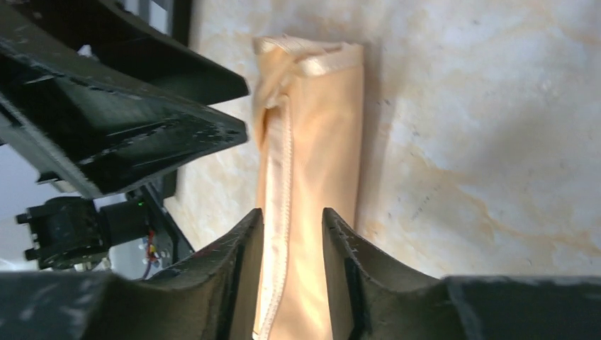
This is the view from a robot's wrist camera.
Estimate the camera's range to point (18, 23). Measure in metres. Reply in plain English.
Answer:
The distance from the camera to point (18, 23) is 0.111 m.
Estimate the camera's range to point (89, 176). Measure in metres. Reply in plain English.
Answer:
The distance from the camera to point (89, 176) is 0.145 m.
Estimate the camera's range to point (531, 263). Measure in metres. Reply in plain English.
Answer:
The distance from the camera to point (531, 263) is 0.122 m.
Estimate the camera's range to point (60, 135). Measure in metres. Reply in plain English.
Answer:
The distance from the camera to point (60, 135) is 0.133 m.
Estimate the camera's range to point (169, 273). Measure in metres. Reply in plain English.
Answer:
The distance from the camera to point (169, 273) is 0.074 m.
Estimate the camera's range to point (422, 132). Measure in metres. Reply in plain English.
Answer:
The distance from the camera to point (422, 132) is 0.145 m.
